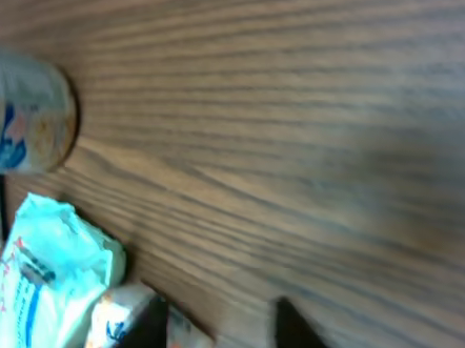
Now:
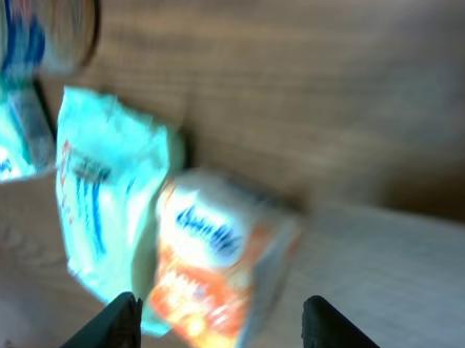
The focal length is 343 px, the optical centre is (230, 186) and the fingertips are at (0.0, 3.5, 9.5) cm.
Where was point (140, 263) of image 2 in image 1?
out of view
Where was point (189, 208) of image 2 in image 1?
[120, 323]
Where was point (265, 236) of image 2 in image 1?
out of view
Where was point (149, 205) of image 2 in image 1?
[85, 313]
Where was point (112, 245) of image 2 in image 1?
[39, 343]
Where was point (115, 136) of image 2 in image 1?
[66, 242]
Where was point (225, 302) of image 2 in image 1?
out of view
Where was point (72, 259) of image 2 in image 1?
out of view
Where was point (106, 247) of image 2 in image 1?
[32, 344]
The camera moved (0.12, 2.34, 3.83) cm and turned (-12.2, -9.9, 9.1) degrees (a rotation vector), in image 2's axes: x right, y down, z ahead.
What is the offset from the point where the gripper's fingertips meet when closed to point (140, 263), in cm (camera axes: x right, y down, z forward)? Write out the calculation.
In image 1: out of view, so can't triangulate
Estimated depth ≈ 15.7 cm
Right of the camera = (x - centre x) * depth / focal length = (140 - 230) * 15.7 / 343 = -4.1 cm
Down from the camera = (y - centre y) * depth / focal length = (263 - 186) * 15.7 / 343 = 3.5 cm
From the fingertips = (right, down, depth) - fingertips = (-4.1, 3.5, 15.7) - (0.0, 3.5, 9.5) = (-4.1, 0.0, 6.2) cm
Between the fingers? no
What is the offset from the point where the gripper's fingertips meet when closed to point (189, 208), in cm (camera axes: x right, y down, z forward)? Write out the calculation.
In image 1: (120, 323)
Lens distortion: small
Corrected for the turn = (120, 323) rotated by (12.2, 9.9, -9.1) degrees = (202, 250)
Parallax in y = 250 - 208 = 42 px
Pixels from centre = 250 - 186 = 64 px
Depth = (focal length * move down - pixels from centre * move ahead) / parallax = (343 * 2.34 - 64 * 3.83) / 42 = (802.62 - 245.12) / 42 = 557.5 / 42 = 13.3 cm
Right of the camera = (x - centre x) * depth / focal length = (189 - 230) * 13.3 / 343 = -1.6 cm
Down from the camera = (y - centre y) * depth / focal length = (208 - 186) * 13.3 / 343 = 0.9 cm
From the fingertips = (right, down, depth) - fingertips = (-1.6, 0.9, 13.3) - (0.0, 3.5, 9.5) = (-1.6, -2.6, 3.8) cm
Between the fingers? no
